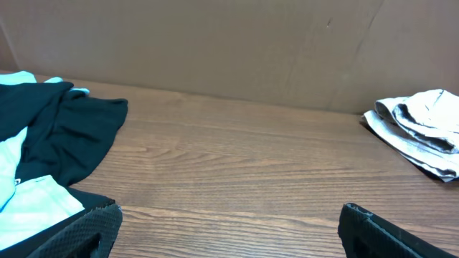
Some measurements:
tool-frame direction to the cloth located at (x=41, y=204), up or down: Down.
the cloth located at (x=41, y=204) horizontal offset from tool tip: Left 7.8 inches.
